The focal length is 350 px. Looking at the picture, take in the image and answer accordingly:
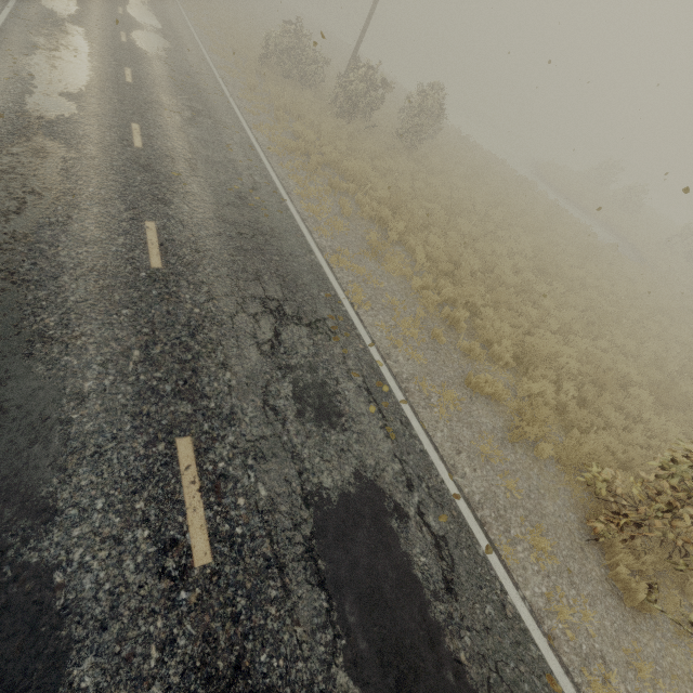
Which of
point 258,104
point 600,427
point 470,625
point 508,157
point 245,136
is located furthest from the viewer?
point 508,157

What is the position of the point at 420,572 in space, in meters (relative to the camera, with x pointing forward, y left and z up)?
(4.38, -0.94, -2.85)

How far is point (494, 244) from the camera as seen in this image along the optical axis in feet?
42.2

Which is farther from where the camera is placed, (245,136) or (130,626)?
(245,136)

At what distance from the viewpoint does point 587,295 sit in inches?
518

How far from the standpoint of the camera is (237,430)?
4762 mm

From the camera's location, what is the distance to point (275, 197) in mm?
9883

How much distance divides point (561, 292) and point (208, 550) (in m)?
13.8

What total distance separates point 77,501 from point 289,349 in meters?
3.46

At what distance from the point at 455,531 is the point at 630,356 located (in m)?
10.5

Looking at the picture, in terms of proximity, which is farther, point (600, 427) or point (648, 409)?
point (648, 409)

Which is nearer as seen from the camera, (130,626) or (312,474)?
(130,626)

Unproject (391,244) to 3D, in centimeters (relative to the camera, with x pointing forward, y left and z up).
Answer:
(1082, -140, 320)

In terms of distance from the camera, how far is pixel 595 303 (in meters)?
12.4

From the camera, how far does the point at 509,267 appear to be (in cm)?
1172

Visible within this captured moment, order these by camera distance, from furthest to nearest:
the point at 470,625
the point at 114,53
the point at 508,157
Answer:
the point at 508,157 > the point at 114,53 > the point at 470,625

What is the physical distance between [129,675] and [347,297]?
21.7 ft

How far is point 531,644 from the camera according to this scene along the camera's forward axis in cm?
430

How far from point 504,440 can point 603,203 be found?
30827 mm

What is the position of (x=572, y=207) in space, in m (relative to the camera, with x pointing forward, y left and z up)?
(24.98, -16.28, 10.03)

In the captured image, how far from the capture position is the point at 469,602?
14.3 ft
